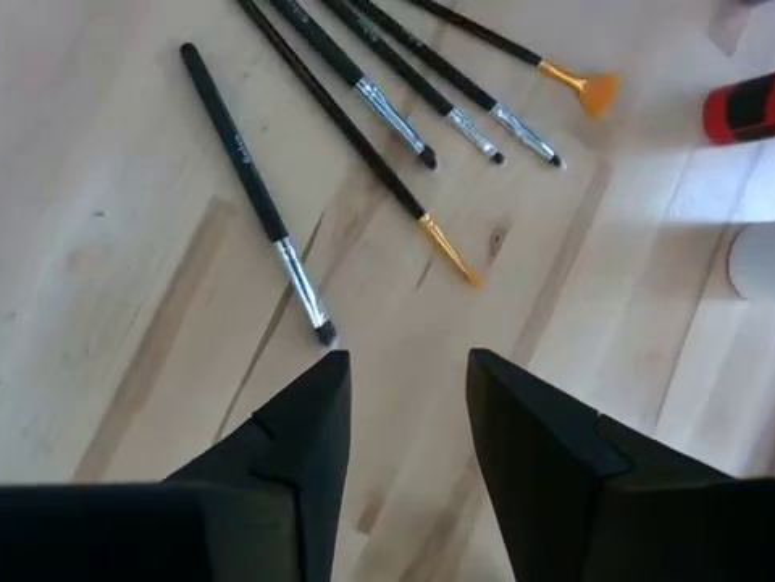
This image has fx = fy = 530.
<question>If the thin black-handled brush seen at (263,204) were knocked straight sideways toward the farther of the photo's left and right edges, which edge would it head for, left or right?
A: right
B: left</question>
<answer>A</answer>
<question>In a top-to-bottom list of what's in the photo, would the thin black-handled brush seen at (263,204) be placed after the dark-handled brush seen at (367,91)?
A: yes
B: no</question>
<answer>A</answer>
